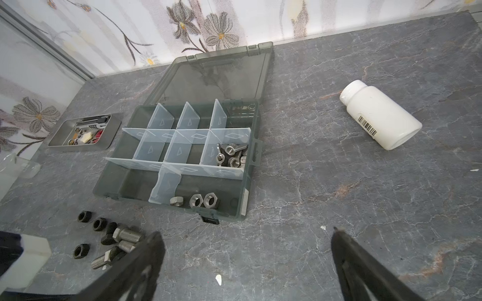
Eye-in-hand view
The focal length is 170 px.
end effector line-up move for the bottle:
18.7 centimetres to the right, then 1.6 centimetres up
measured fingertip distance to the organizer box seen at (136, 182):
35.5 centimetres
